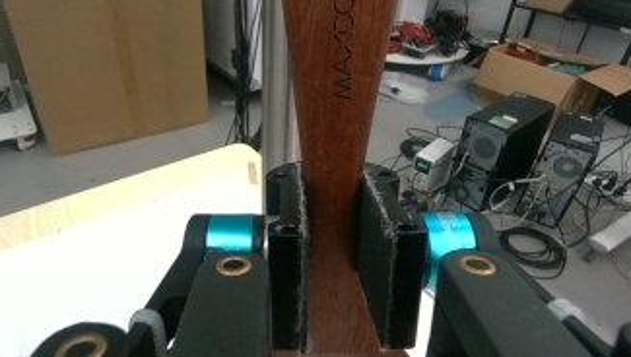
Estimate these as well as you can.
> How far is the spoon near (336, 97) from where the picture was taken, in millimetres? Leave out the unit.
84
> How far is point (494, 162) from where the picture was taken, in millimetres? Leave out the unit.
1576
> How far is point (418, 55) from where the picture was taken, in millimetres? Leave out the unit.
2840
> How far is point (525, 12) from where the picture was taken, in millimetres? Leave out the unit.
2973
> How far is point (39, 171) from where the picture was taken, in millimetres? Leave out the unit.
1666
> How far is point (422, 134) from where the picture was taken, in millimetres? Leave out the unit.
2225
